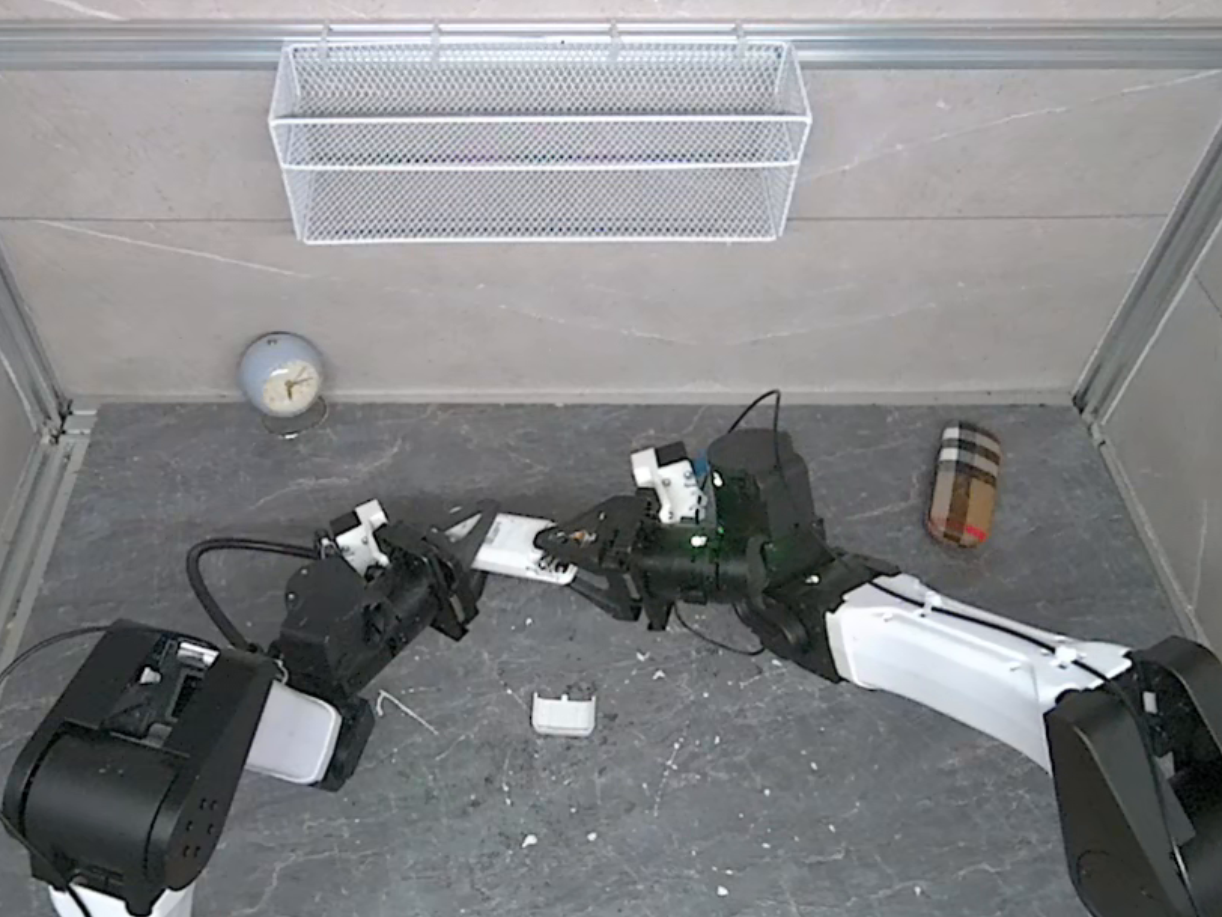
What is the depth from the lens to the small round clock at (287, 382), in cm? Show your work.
Opposite edges: (256, 335), (318, 430)
True size ≈ 12.0 cm
Size in pixels = √((318 − 256)² + (430 − 335)²) = 113 px
Focal length ≈ 1100 px
Distance = focal length × true size ÷ size in pixels = 1100 × 12.0 ÷ 113 = 116.8 cm
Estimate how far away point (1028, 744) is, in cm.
56.2
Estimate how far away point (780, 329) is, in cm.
119.4
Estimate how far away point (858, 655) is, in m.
0.671
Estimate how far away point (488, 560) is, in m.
0.882
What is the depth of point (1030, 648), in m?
0.576
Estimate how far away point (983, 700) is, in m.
0.586
